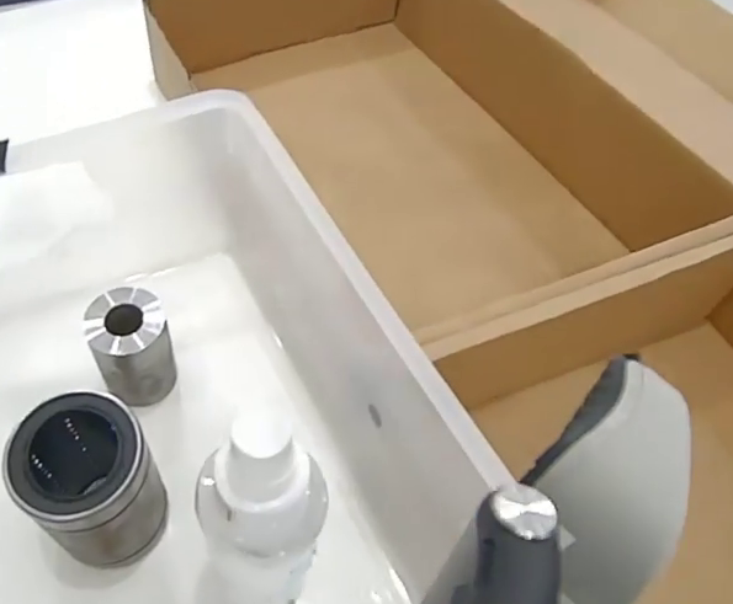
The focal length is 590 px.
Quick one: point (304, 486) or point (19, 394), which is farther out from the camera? The more distant is point (19, 394).
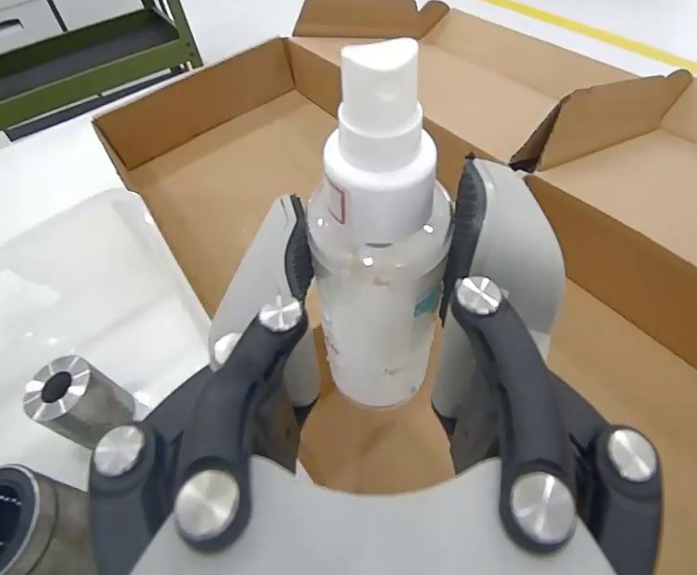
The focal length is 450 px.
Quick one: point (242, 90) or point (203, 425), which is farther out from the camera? The more distant is point (242, 90).
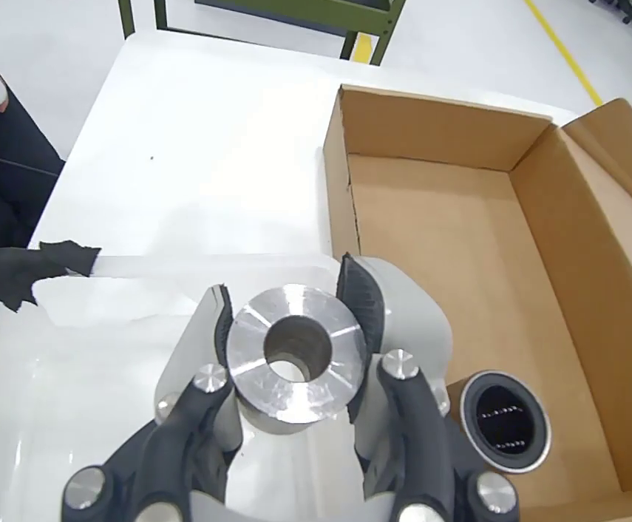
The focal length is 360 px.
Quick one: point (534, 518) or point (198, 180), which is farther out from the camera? The more distant is point (198, 180).
